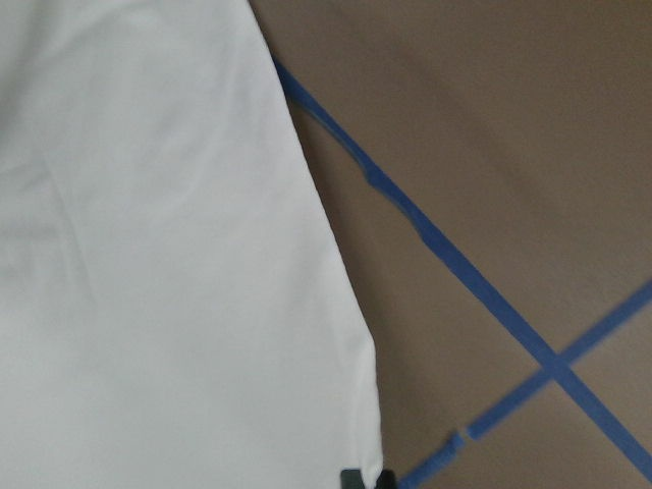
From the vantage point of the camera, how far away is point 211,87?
0.235 meters

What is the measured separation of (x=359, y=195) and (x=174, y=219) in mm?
97

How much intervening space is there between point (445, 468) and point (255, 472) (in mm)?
104

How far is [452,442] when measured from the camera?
0.253 m

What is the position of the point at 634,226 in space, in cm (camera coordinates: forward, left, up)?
(23.2, -15.1, 0.8)

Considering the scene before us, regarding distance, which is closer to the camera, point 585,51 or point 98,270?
point 585,51

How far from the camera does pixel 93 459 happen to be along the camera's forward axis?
0.266 metres

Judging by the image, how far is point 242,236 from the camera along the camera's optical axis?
243 millimetres

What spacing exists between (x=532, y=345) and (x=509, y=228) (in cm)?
6.2

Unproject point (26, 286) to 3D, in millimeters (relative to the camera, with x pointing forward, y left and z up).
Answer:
(254, 163, -24)

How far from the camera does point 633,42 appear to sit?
0.724 ft

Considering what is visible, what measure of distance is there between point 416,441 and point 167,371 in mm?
140

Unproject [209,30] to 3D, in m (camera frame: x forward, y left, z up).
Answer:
(0.232, 0.058, 0.105)

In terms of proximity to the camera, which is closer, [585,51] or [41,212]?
[585,51]

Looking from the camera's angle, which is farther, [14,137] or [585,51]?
[14,137]

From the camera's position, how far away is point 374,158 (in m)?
0.235

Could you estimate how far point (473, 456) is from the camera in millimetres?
254

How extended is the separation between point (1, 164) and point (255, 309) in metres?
0.154

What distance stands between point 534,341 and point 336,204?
12.4 cm

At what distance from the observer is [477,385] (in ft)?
0.814

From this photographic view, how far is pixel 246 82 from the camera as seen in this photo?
0.234 m
